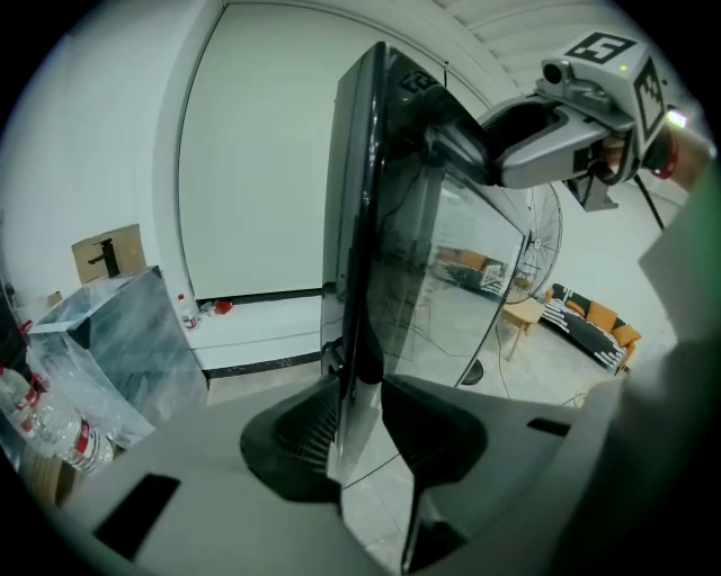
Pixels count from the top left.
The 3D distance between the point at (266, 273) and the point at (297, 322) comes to 364 mm.
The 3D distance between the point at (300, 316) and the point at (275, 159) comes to 946 mm.
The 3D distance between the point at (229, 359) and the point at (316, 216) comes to 1057 mm.
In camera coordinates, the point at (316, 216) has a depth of 968 mm.
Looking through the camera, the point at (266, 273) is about 987 mm away.
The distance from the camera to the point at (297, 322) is 1005 mm.
